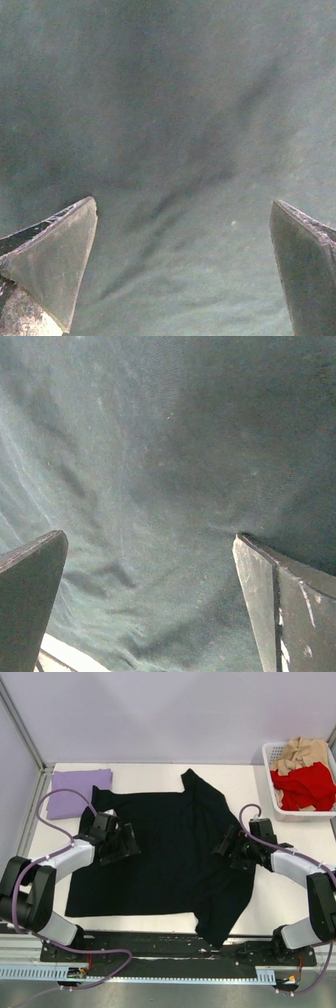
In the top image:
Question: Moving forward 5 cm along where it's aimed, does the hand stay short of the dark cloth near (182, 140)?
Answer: no

